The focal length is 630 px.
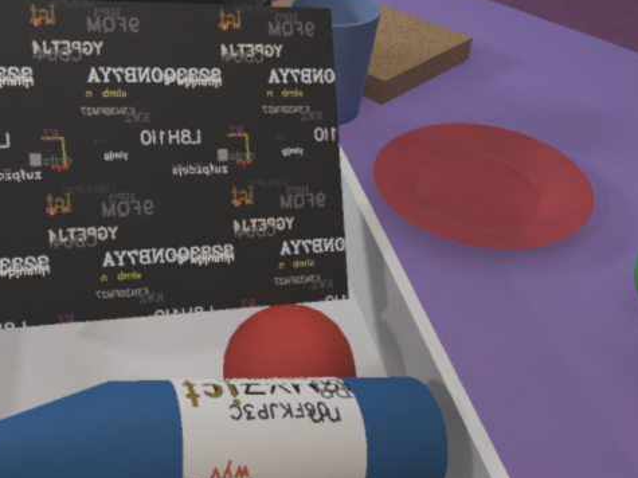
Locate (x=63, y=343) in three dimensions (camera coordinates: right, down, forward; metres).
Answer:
(-0.166, 0.068, 0.398)

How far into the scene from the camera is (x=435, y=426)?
0.875 feet

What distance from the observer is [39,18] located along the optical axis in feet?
1.002

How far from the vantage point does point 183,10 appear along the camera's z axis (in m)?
0.324

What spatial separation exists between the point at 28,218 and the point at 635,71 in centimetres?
68.8

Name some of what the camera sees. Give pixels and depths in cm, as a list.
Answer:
- box [122,159]: 31.3 cm
- plate [482,185]: 54.8 cm
- bottle [149,458]: 21.4 cm

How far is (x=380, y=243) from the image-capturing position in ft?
1.227

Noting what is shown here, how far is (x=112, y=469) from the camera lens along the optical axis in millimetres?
208

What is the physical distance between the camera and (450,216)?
1.683 ft

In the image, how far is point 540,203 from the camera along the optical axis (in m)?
0.531

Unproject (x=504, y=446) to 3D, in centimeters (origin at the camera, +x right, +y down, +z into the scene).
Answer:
(10.7, 12.0, 35.6)

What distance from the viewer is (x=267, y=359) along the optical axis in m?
0.303
